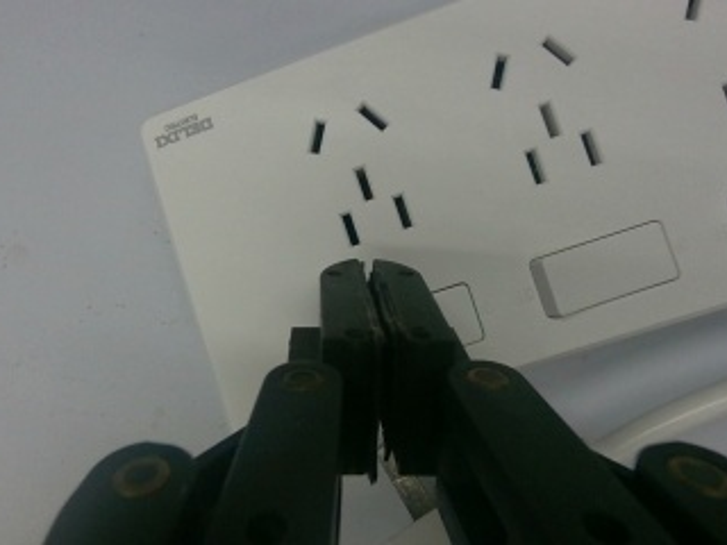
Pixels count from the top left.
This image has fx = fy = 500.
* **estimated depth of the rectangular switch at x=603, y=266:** 4 in.
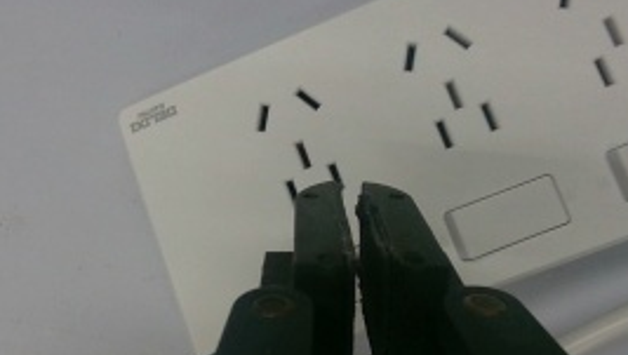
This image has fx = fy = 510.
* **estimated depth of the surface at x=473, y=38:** 5 in.
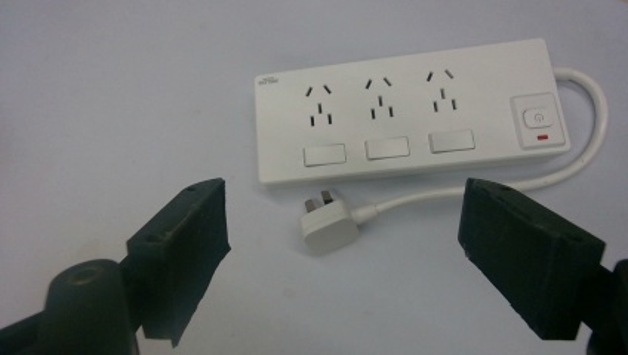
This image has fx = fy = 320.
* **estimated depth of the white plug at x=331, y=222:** 8 in.
